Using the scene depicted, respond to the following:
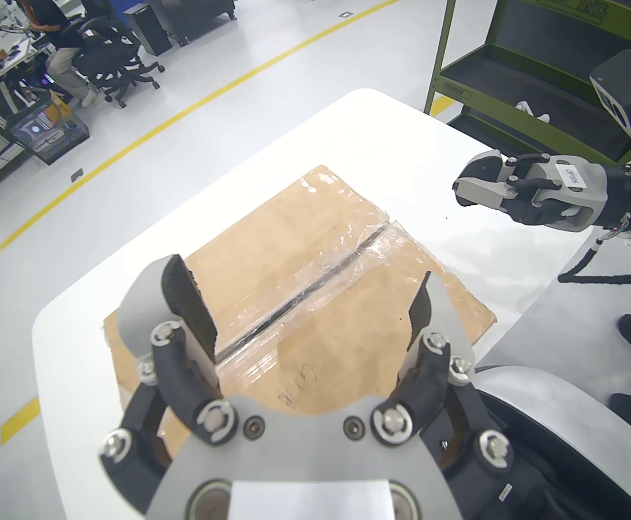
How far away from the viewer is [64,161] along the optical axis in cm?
196.0

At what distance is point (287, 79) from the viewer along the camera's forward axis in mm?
1891

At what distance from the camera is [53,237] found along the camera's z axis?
155.0cm

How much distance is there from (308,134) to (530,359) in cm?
108.4

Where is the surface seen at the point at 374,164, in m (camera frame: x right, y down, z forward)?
(0.143, -0.206, 0.488)

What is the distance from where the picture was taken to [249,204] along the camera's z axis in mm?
503

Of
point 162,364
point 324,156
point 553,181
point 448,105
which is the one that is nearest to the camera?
point 162,364

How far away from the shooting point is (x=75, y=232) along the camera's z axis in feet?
5.006

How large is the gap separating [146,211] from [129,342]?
1.748 metres

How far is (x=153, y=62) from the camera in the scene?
260.3cm

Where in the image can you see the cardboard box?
(276, 232)

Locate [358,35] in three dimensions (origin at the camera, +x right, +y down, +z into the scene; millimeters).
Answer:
(480, -2109, 2049)

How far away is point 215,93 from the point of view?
199.7cm

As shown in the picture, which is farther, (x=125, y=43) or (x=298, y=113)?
(x=125, y=43)

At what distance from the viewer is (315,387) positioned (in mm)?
189

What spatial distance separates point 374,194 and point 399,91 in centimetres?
161.5

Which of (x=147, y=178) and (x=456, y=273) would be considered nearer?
(x=456, y=273)

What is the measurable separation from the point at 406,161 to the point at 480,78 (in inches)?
28.54
